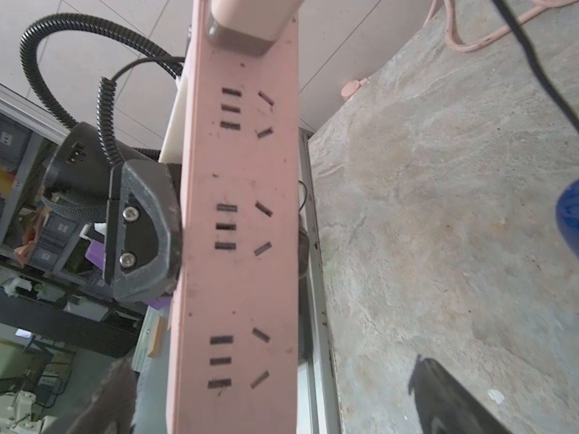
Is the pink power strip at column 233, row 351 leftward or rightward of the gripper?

left

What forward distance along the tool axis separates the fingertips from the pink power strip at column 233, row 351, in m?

approx. 0.013m

